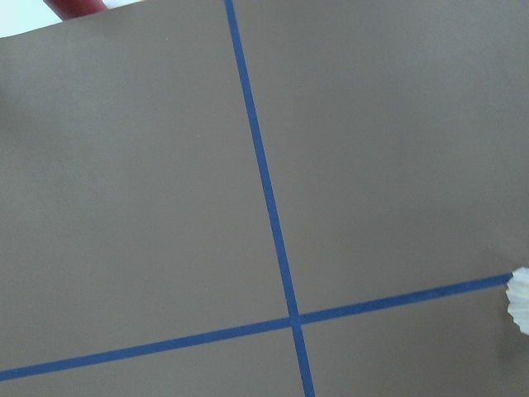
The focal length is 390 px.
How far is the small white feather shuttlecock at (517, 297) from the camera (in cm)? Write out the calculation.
Physical size ≈ 5.4 cm
Opposite edges: (517, 270), (517, 324)
Size in pixels = 324 - 270 = 54 px
Distance from the camera = focal length * physical size / size in pixels = 390 * 5.4 / 54 = 39.0 cm
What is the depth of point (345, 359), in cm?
39.8
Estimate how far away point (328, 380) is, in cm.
39.6
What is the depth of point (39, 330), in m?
0.434
